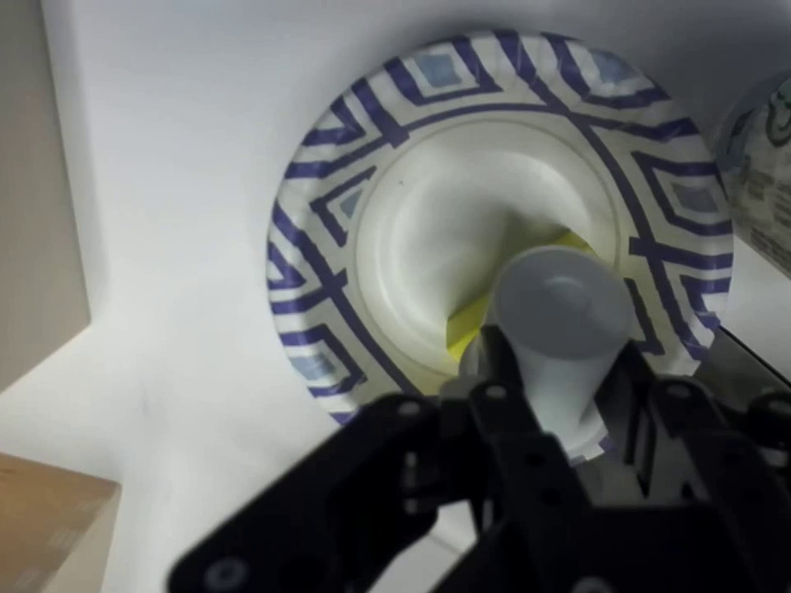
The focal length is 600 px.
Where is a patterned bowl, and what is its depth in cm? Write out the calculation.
Location: (521, 93)
Edges: (267, 246), (720, 184)
Apparent span = sqrt((720 - 267)^2 + (246 - 184)^2) = 457 px
Actual span: about 14.3 cm
Depth = focal length * actual span / apparent span = 600 * 14.3 / 457 = 18.8 cm
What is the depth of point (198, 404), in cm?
24.7
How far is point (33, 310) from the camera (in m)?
0.197
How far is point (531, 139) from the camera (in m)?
0.213
